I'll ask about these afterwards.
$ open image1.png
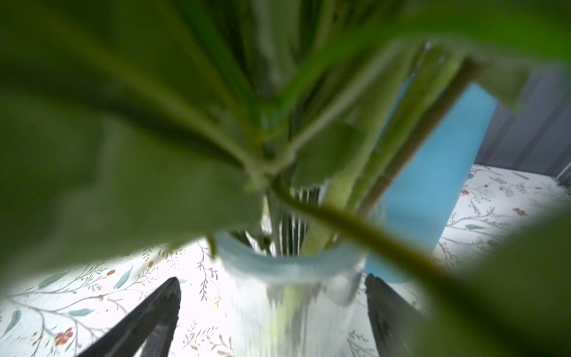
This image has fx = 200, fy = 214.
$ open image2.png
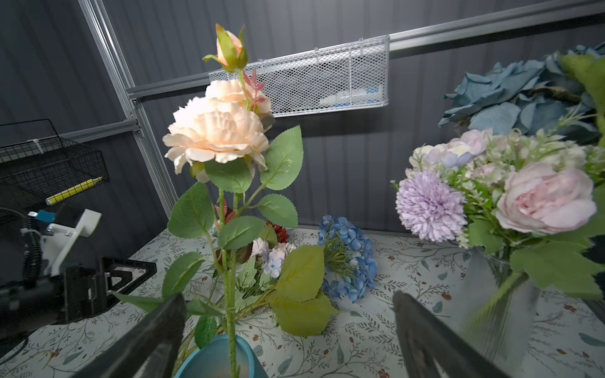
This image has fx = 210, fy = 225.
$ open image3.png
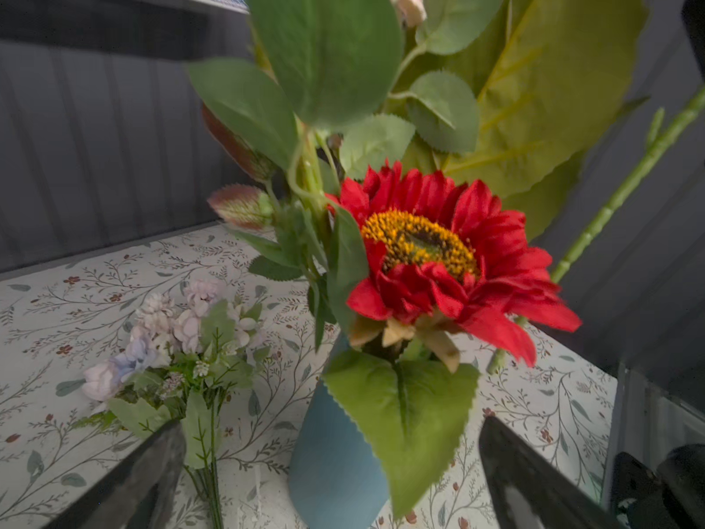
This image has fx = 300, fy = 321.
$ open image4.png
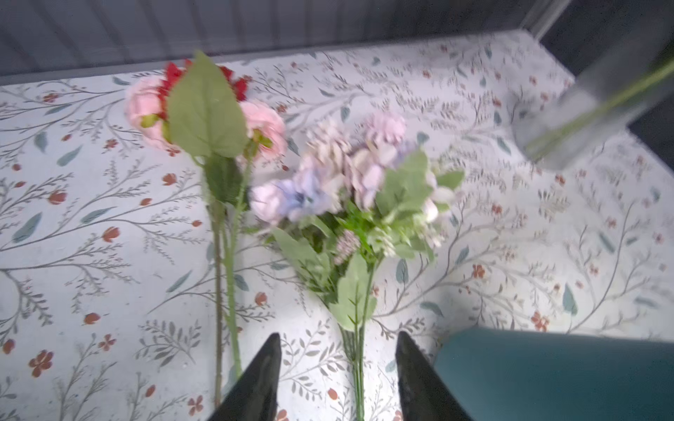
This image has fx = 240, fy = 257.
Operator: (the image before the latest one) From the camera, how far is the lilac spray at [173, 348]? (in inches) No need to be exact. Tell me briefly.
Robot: 11 inches or so.
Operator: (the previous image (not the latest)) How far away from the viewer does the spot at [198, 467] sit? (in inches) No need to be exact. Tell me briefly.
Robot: That's 10 inches.
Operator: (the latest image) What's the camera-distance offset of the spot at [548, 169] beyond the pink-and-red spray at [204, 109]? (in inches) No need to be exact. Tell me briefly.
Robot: by 5 inches
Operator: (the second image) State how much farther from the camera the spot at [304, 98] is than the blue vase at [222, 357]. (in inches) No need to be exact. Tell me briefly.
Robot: Estimated 11 inches.
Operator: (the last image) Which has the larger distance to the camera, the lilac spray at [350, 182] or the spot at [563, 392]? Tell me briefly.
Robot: The lilac spray at [350, 182].
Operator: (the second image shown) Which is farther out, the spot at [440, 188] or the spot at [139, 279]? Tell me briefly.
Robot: The farther one is the spot at [139, 279].
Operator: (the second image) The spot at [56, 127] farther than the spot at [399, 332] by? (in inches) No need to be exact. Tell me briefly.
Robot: It's 19 inches deeper.
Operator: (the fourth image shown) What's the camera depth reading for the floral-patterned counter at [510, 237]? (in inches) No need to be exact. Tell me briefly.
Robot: Its depth is about 12 inches.
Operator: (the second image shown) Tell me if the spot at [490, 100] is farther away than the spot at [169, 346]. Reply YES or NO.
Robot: YES
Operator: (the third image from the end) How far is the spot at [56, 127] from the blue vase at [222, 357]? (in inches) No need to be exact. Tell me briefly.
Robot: Roughly 29 inches in a straight line.
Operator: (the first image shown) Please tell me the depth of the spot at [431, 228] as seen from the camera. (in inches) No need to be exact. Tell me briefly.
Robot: It's roughly 8 inches from the lens.
